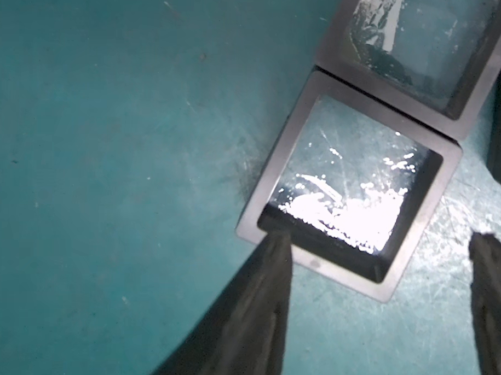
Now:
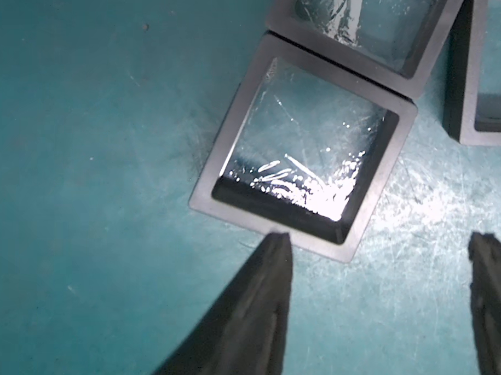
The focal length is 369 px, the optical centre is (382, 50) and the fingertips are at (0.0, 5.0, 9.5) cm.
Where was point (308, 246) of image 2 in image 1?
[346, 282]
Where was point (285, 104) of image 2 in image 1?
[329, 137]
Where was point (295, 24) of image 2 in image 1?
[343, 60]
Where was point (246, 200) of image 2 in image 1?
[288, 230]
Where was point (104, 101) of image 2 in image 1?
[163, 125]
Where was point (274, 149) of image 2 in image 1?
[317, 180]
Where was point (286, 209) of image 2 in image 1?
[325, 241]
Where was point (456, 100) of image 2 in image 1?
out of view
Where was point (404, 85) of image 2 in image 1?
[449, 126]
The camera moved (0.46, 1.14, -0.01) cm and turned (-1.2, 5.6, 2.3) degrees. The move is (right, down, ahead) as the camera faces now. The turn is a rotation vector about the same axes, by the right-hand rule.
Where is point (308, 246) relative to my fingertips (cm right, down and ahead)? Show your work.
In image 1: (346, 282)
Lens distortion: small
Without the rotation = (346, 282) rotated by (1.2, -5.6, -2.3) degrees = (319, 276)
Shift in y = 276 − 246 = 30 px
Pixels from centre = 276 − 50 = 226 px
Depth = (focal length × move down − pixels from centre × move ahead) ÷ shift = (369 × 1.14 − 226 × (-0.01)) ÷ 30 = (420.66 − (-2.26)) ÷ 30 = 422.92 ÷ 30 = 14.1 cm
Right of the camera ≈ -2.8 cm
Down from the camera ≈ 7.1 cm
Offset = (right, down, depth) − fingertips = (-2.8, 7.1, 14.1) − (0.0, 5.0, 9.5) = (-2.8, 2.1, 4.6) cm
Between the fingers? no
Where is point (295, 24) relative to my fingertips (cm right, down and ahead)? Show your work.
In image 1: (343, 60)
Lens distortion: small
Without the rotation = (343, 60) rotated by (1.2, -5.6, -2.3) degrees = (306, 55)
Shift in y = 55 − 24 = 31 px
Pixels from centre = 55 − 50 = 5 px
Depth = (focal length × move down − pixels from centre × move ahead) ÷ shift = (369 × 1.14 − 5 × (-0.01)) ÷ 31 = (420.66 − (-0.05)) ÷ 31 = 420.71 ÷ 31 = 13.6 cm
Right of the camera = (x − centre x) × depth ÷ focal length = (295 − 382) × 13.6 ÷ 369 = -3.2 cm
Down from the camera = (y − centre y) × depth ÷ focal length = (24 − 50) × 13.6 ÷ 369 = -1.0 cm
Offset = (right, down, depth) − fingertips = (-3.2, -1.0, 13.6) − (0.0, 5.0, 9.5) = (-3.2, -6.0, 4.1) cm
Between the fingers? no
